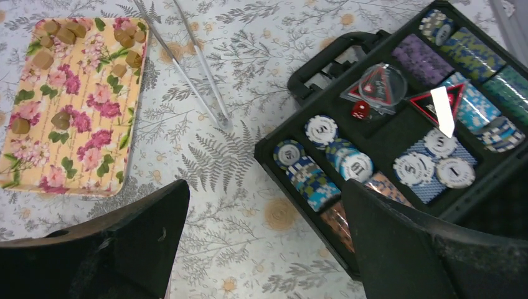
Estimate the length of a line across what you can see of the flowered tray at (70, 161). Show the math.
Actual size ≈ 29.8 cm
Edge pixels: (57, 193), (88, 19)
Size in pixels = sqrt((88 - 57)^2 + (193 - 19)^2) = 177 px
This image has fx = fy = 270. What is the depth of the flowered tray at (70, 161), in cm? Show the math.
Distance from the camera = focal length * actual size / size in pixels = 270 * 29.8 / 177 = 45.5 cm
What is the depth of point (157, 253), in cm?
10.8
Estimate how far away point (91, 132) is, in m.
0.426
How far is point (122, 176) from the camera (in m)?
0.406
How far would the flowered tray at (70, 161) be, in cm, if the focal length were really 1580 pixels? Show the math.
Distance from the camera = focal length * actual size / size in pixels = 1580 * 29.8 / 177 = 266.0 cm
